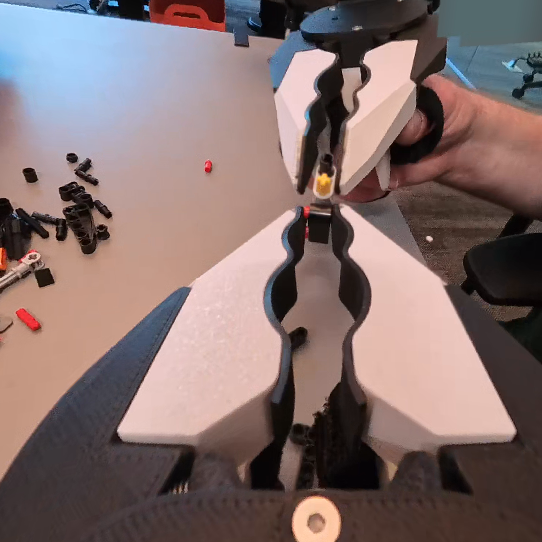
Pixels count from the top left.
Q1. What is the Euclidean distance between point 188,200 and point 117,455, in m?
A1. 0.255

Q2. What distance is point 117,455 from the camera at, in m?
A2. 0.066

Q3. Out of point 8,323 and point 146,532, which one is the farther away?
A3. point 8,323

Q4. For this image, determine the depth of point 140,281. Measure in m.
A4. 0.254

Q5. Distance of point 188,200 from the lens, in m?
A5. 0.304

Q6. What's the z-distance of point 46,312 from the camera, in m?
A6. 0.236

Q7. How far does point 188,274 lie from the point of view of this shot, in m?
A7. 0.261

